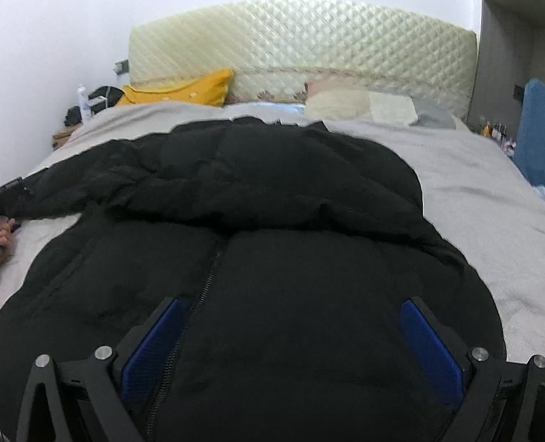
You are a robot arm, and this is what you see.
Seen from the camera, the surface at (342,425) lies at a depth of one hundred eleven millimetres.
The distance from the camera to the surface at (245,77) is one thousand forty-three millimetres.
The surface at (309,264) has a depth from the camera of two hundred twenty-two millimetres.
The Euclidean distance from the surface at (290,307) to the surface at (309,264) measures forty-nine millimetres.
